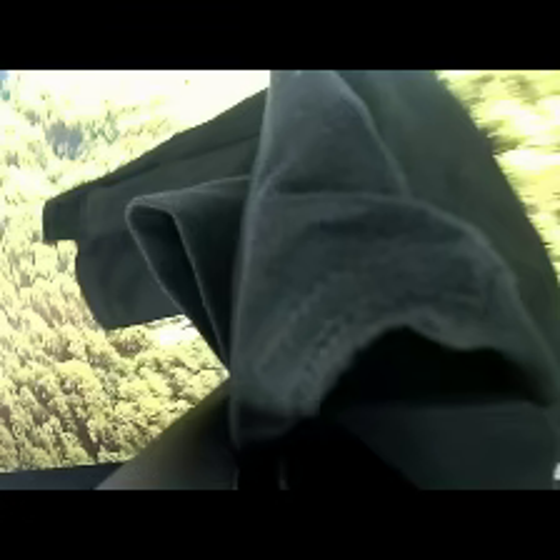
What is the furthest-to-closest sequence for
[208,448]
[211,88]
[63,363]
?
1. [63,363]
2. [211,88]
3. [208,448]

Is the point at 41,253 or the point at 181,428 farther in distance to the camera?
the point at 41,253

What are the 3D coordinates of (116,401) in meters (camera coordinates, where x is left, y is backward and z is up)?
(0.133, -0.598, -0.094)

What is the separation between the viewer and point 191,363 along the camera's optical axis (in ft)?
1.770

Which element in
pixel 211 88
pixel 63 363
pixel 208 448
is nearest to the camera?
pixel 208 448

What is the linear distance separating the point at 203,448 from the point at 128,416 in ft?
1.659

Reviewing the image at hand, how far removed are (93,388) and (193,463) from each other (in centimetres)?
52.2

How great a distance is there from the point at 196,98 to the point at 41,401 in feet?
1.261

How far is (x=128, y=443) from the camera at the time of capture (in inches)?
24.23

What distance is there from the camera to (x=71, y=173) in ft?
1.674

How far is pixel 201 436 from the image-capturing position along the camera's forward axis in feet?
0.390

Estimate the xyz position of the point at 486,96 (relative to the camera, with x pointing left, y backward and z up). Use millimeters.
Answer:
(-155, -367, 137)

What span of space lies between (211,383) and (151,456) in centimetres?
42.9

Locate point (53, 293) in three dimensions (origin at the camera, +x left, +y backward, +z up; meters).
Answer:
(0.190, -0.574, 0.017)

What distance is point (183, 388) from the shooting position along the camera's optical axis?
0.556 m

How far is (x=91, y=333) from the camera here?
0.573 meters

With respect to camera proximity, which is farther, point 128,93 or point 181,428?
point 128,93

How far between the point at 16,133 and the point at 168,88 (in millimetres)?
164

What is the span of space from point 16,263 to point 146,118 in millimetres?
217

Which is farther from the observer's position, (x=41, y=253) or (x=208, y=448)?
(x=41, y=253)

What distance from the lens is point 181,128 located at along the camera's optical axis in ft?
1.486

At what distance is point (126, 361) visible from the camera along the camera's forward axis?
0.571m

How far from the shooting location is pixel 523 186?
0.377m
